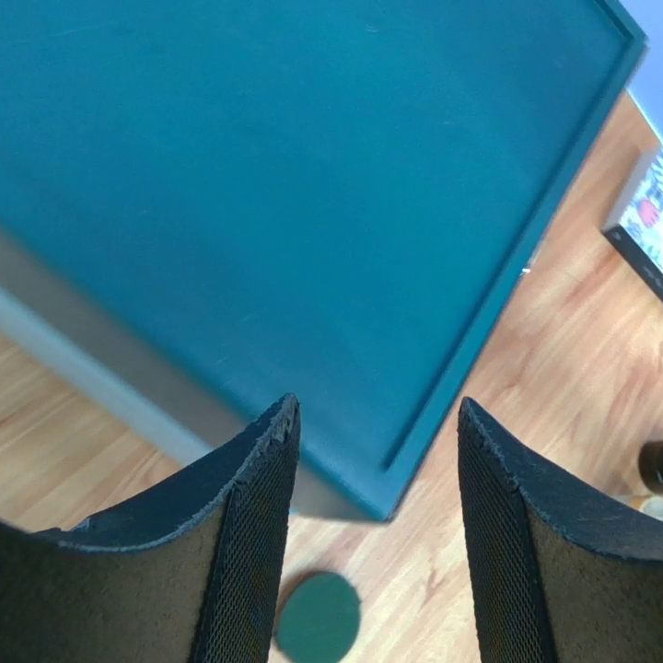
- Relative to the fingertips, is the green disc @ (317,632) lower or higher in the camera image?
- In the camera image, the green disc @ (317,632) appears lower than the fingertips.
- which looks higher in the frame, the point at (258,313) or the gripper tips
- The point at (258,313) is higher in the frame.
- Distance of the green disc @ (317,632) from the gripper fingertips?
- That's about 240 mm.
